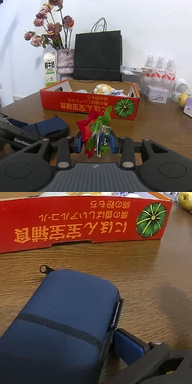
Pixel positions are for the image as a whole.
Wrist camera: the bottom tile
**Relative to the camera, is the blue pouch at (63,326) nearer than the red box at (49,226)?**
yes

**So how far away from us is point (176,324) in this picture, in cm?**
roughly 19.2 cm

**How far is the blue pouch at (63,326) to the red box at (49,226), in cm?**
roughly 14.4 cm

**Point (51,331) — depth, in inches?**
roughly 5.0 in

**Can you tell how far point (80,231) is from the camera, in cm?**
roughly 25.6 cm

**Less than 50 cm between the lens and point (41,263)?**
yes

